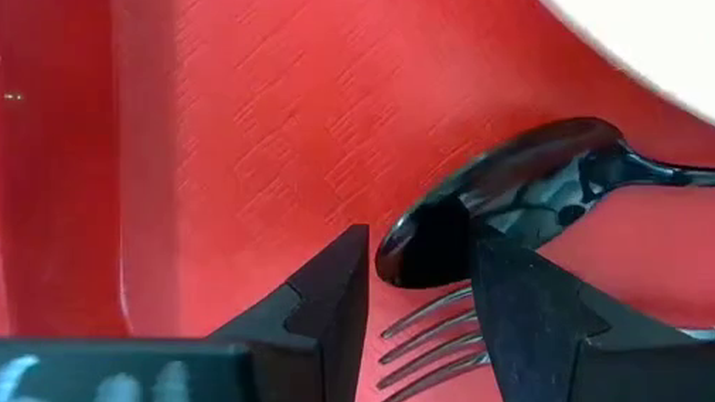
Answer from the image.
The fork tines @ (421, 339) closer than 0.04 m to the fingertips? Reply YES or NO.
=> YES
